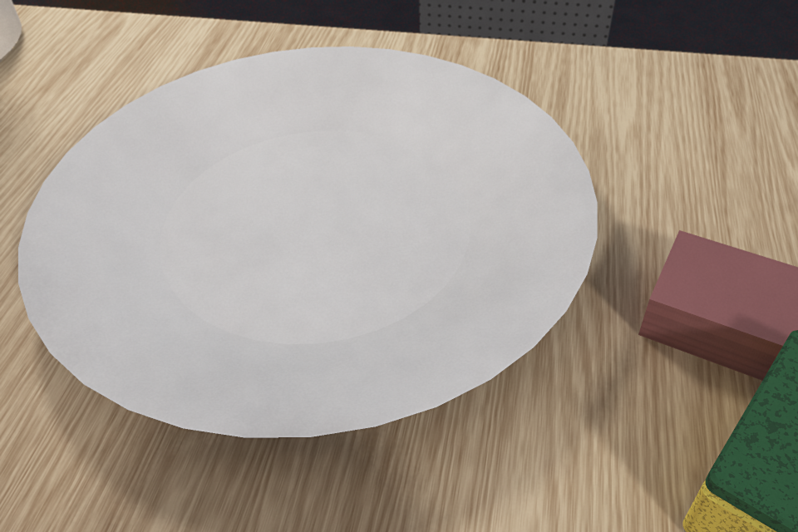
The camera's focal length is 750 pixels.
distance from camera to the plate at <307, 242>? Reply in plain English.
Looks like 28.0 cm.
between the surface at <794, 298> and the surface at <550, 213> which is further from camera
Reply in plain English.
The surface at <550, 213>.
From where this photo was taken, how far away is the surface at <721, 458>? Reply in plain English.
Close to 18.5 cm.
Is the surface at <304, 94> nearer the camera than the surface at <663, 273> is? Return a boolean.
False
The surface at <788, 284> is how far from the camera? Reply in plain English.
23.9 cm, roughly.
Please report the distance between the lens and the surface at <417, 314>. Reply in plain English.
Estimated at 25.3 cm.
